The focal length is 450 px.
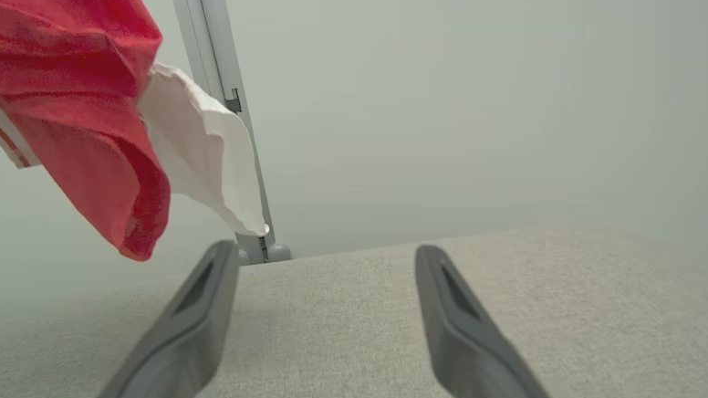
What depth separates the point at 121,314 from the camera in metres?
0.377

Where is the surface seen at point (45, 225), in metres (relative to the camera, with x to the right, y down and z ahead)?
(-0.505, 0.043, 0.699)

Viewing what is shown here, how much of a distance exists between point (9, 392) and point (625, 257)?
19.32 inches

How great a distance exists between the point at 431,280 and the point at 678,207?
0.816 meters

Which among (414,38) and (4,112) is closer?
(4,112)

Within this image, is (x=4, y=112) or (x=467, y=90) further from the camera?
(x=467, y=90)

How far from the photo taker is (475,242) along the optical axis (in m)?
0.438

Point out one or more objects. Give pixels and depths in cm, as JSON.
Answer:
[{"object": "vertical metal strip", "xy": [206, 44], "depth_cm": 62.4}, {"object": "garment", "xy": [43, 63], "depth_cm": 19.4}]

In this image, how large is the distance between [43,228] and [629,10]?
3.054 feet

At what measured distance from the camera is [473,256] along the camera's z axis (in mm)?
409

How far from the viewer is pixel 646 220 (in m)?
0.742

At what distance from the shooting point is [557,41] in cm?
63.7

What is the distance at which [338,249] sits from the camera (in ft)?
2.446

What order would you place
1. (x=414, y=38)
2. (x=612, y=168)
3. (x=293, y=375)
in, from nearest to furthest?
(x=293, y=375) < (x=414, y=38) < (x=612, y=168)

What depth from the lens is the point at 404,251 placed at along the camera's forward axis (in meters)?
0.450

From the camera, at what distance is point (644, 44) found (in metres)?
0.640

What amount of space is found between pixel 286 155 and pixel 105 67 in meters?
0.484

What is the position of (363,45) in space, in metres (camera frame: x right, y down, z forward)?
(0.013, -0.211, 0.631)
